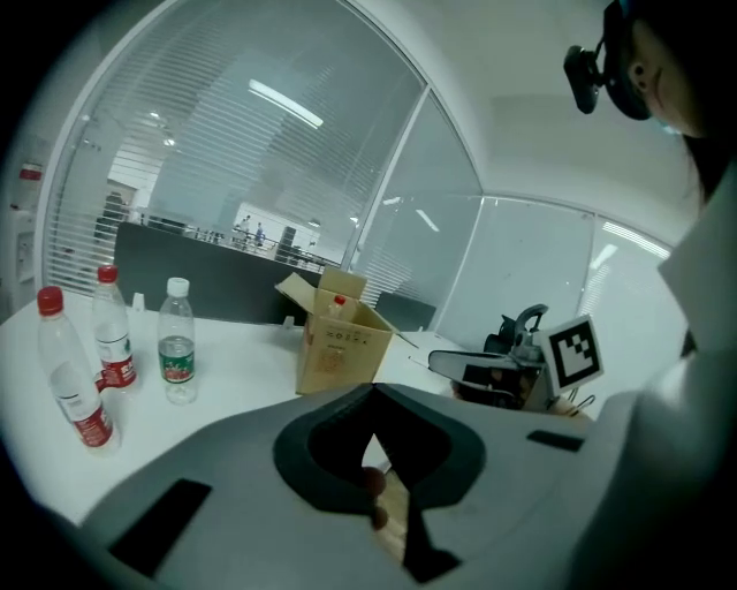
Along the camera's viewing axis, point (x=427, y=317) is 1.51 m out.
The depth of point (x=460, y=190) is 1.26 m.
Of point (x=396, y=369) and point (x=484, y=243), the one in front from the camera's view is point (x=396, y=369).
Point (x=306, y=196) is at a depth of 0.60 m.
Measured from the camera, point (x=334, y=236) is 0.74 m away.
